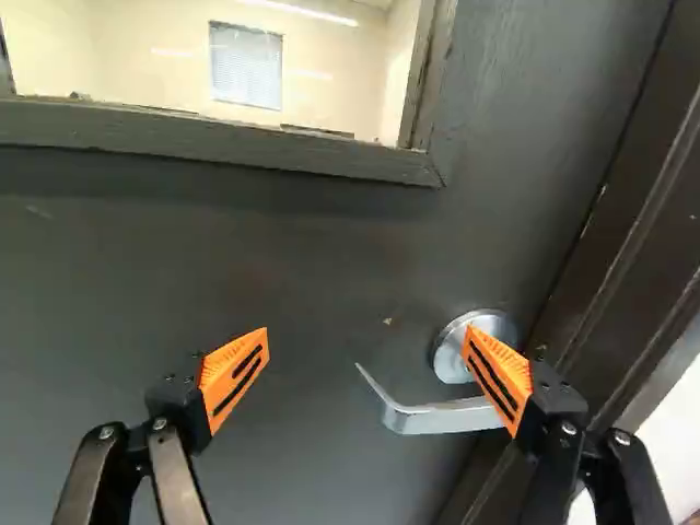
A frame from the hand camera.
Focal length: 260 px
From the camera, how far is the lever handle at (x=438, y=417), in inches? about 7.1 inches
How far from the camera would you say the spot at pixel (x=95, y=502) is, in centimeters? about 7.7 centimeters
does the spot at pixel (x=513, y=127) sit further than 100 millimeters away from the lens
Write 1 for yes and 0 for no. 1
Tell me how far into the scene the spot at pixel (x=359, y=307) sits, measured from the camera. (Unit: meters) about 0.214 meters
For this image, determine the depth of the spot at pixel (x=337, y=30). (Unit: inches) about 6.5 inches
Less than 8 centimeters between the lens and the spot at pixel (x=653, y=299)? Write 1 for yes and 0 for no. 0
